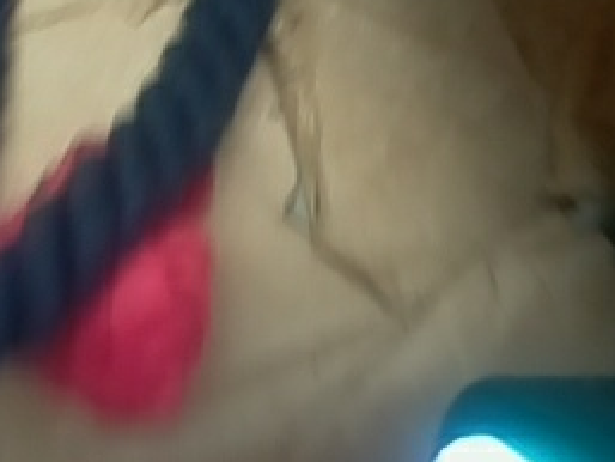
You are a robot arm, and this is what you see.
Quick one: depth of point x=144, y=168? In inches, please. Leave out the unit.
5.3
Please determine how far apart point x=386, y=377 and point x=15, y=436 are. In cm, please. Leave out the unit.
8.4
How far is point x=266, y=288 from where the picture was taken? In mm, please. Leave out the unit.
182
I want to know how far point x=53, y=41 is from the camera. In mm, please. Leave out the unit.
169
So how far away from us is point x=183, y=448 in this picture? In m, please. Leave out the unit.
0.179
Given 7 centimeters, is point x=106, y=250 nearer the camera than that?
No
